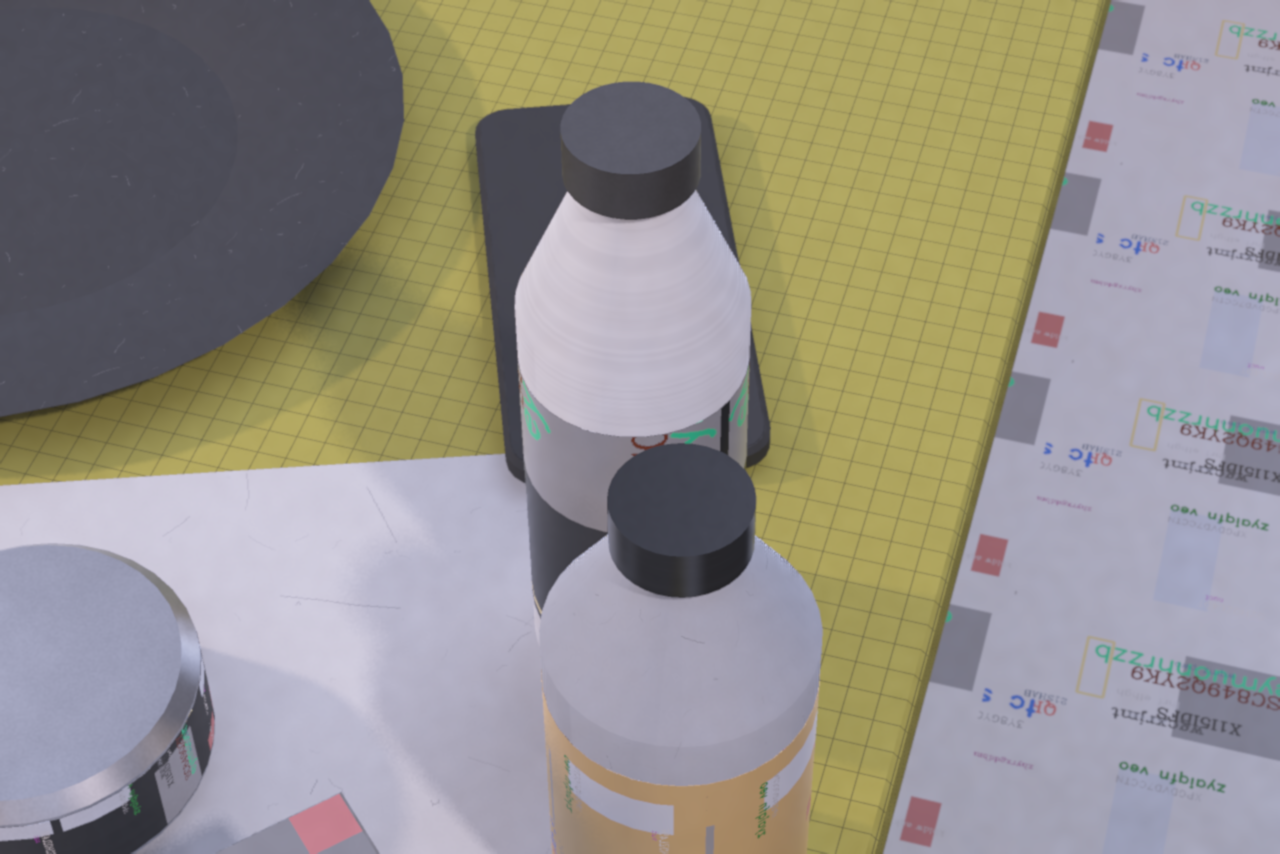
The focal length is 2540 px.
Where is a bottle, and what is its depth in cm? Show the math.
Position in the image: (680, 672)
Opposite edges: (540, 648), (821, 648)
Size in pixels = 821 − 540 = 281 px
Real size ≈ 5.9 cm
Depth = focal length × real size / size in pixels = 2540 × 5.9 / 281 = 53.3 cm
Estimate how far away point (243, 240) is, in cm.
75.2
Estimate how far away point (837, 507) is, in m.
0.69
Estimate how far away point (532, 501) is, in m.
0.62
